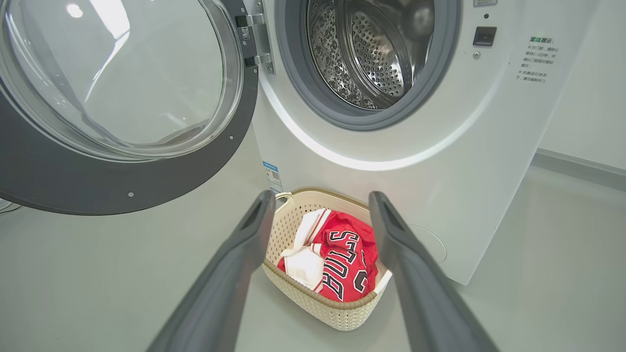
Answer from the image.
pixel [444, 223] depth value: 18 inches
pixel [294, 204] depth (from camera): 24 inches
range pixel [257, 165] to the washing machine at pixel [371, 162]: 25 inches
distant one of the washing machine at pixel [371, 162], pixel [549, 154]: Pixel [549, 154]
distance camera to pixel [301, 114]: 22 inches
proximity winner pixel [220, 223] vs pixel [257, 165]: Pixel [220, 223]
